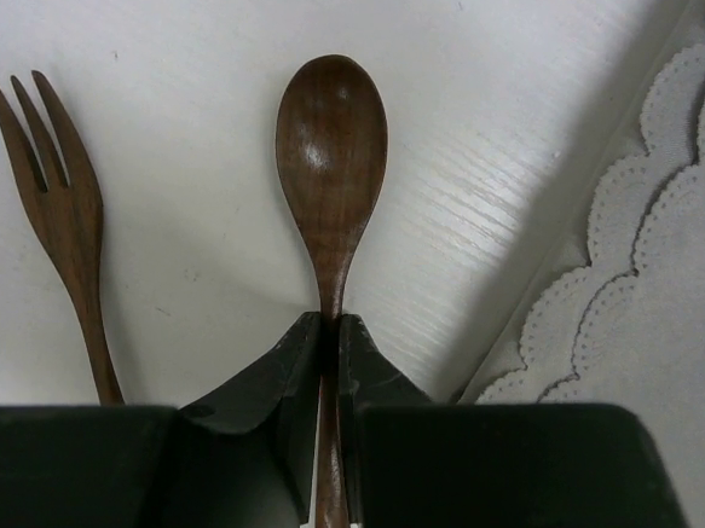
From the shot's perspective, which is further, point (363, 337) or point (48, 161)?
point (48, 161)

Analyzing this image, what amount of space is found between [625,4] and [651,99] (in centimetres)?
3.9

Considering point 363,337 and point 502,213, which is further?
point 502,213

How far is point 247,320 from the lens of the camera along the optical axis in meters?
0.155

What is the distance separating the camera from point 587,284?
0.451ft

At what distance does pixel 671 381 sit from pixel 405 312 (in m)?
0.090

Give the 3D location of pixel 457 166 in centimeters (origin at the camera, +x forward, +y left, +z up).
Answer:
(15.1, -3.4, 3.1)

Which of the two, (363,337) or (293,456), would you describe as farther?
(363,337)

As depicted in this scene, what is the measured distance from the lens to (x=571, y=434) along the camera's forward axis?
33 millimetres

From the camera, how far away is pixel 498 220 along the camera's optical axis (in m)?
0.152

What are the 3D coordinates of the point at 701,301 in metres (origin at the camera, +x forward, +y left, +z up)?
(0.145, -0.109, -0.012)

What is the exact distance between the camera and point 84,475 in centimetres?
3.1

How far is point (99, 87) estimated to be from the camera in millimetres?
150

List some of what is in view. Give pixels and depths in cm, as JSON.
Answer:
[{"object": "spoon", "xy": [330, 144], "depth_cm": 13.8}]

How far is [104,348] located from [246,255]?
0.053m

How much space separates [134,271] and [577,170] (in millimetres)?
147

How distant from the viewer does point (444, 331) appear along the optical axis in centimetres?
15.5

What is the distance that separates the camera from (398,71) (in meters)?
0.149
